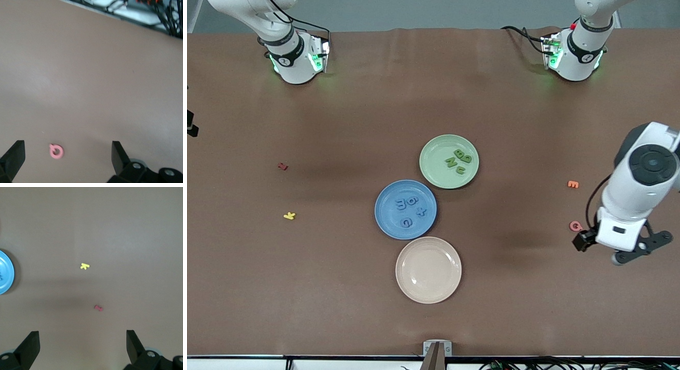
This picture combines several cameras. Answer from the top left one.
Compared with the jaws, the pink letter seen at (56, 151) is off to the left.
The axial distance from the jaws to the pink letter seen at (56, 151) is 19.9 centimeters.
